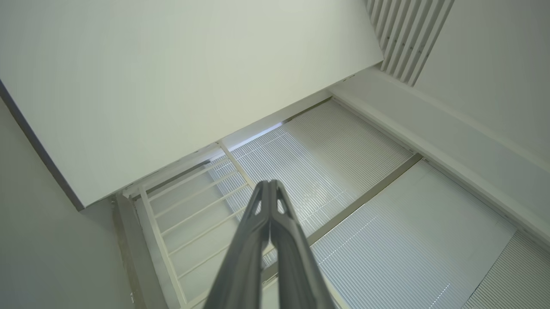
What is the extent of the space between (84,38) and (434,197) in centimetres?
256.0

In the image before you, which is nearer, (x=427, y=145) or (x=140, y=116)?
(x=140, y=116)

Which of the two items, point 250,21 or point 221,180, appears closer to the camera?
point 250,21

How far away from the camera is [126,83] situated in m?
1.253

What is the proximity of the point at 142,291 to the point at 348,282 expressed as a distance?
1.240 meters

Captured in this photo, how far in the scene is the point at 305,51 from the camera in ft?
5.201

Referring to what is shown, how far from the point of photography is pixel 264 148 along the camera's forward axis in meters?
1.988

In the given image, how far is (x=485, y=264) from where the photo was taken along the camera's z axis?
1296mm

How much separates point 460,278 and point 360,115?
149.2cm

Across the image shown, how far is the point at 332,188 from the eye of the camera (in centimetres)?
170.9

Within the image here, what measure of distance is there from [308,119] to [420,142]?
0.998m

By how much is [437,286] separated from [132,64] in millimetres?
2332

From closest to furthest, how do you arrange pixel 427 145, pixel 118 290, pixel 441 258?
pixel 118 290
pixel 441 258
pixel 427 145

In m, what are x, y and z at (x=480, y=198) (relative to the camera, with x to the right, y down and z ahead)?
(1.592, 0.387, 1.536)

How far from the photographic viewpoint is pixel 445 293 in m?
1.226

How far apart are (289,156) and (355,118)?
2.654 ft

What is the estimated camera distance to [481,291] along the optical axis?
121.2 cm

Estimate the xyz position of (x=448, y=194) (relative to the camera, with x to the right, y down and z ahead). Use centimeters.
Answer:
(137.1, 35.7, 159.1)

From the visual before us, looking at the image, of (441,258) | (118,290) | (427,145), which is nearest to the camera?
(118,290)

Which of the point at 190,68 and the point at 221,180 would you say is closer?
the point at 190,68

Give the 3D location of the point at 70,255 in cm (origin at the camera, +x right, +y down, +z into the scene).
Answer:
(-97.0, 51.5, 95.1)

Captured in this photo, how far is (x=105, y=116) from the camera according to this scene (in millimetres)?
1252

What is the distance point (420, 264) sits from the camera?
133.7 cm
